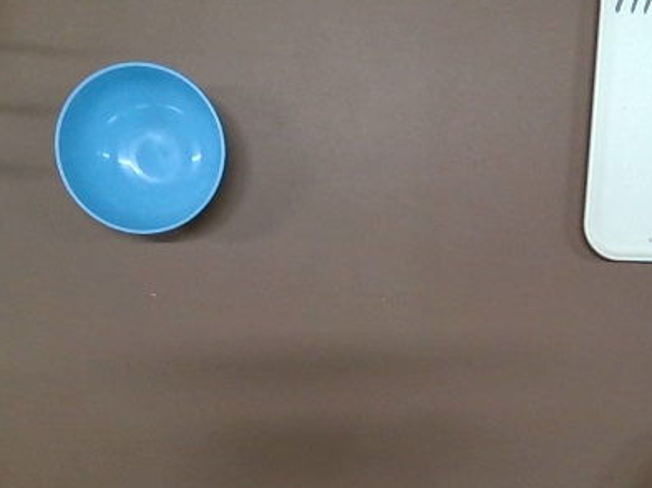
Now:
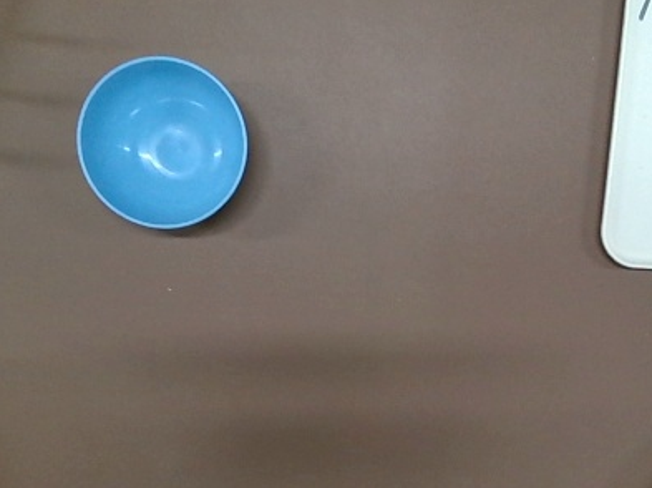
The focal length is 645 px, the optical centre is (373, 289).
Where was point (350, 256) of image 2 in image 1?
[333, 256]
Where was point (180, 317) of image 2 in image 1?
[165, 323]
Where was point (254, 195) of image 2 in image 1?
[235, 198]
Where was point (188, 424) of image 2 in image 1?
[176, 428]
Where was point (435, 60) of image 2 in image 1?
[412, 58]
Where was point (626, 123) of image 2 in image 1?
[605, 116]
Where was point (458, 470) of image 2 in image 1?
[448, 468]
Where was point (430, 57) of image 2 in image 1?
[407, 55]
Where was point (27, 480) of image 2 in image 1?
out of view
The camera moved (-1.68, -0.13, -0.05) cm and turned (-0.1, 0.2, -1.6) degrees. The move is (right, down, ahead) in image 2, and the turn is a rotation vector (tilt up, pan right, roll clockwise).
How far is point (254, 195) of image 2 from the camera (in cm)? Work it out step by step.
Match in image 1: (235, 198)
Lens distortion: small
Corrected for the turn = (235, 198) rotated by (0.1, -0.2, 1.6) degrees = (235, 193)
Parallax in x = 235 − 254 = -19 px
Pixels from centre = 235 − 373 = -138 px
Depth = (focal length × move right − pixels from centre × move ahead) / parallax = (645 × (-1.68) − (-138) × (-0.05)) / (-19) = (-1083.6 − 6.9) / (-19) = -1090.5 / (-19) = 57.4 cm
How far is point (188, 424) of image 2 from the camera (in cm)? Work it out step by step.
Match in image 1: (176, 428)
Lens distortion: small
Corrected for the turn = (176, 428) rotated by (0.1, -0.2, 1.6) degrees = (170, 421)
Parallax in x = 170 − 188 = -18 px
Pixels from centre = 170 − 373 = -203 px
Depth = (focal length × move right − pixels from centre × move ahead) / parallax = (645 × (-1.68) − (-203) × (-0.05)) / (-18) = (-1083.6 − 10.15) / (-18) = -1093.75 / (-18) = 60.8 cm
